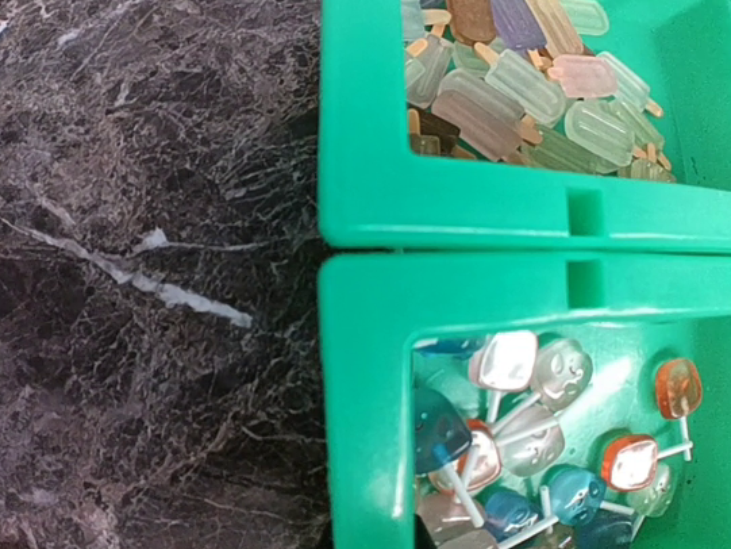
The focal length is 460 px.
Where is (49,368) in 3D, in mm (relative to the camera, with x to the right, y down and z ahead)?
(-105, 30, 127)

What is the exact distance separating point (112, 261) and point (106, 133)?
0.150 feet

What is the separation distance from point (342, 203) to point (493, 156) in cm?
9.1

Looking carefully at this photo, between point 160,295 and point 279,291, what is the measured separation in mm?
39

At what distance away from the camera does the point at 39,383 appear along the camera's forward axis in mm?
125

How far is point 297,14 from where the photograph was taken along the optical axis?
0.158m

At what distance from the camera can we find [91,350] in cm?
13.1

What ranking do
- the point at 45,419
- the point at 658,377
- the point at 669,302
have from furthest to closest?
1. the point at 658,377
2. the point at 45,419
3. the point at 669,302

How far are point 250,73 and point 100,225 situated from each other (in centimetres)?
7.4

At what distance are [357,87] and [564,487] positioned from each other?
0.459ft

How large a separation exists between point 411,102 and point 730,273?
0.095 metres

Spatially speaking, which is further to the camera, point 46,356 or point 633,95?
point 633,95

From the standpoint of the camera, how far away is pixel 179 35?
14.7 centimetres

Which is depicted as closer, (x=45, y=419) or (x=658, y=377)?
(x=45, y=419)

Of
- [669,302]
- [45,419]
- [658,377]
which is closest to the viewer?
[669,302]

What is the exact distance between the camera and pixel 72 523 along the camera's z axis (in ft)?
0.398

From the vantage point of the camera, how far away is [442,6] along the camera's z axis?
13.2 centimetres

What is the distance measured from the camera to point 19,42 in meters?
0.134

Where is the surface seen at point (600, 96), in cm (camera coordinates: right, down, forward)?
(8.3, -6.3, 14.2)

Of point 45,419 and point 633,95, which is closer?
point 45,419

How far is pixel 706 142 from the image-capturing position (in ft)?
0.470

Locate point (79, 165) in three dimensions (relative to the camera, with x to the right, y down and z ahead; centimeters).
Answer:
(-9.8, -3.8, 13.6)

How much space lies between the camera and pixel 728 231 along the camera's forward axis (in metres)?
0.065
